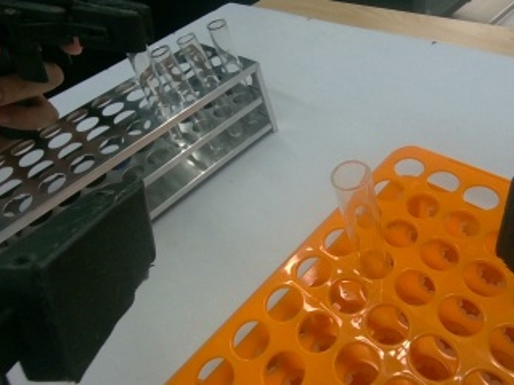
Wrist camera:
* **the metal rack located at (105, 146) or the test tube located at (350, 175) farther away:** The metal rack
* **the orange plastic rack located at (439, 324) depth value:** 15.1 centimeters
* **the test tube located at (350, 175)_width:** 1.4 centimeters
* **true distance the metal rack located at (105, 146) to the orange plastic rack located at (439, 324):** 24.6 centimeters
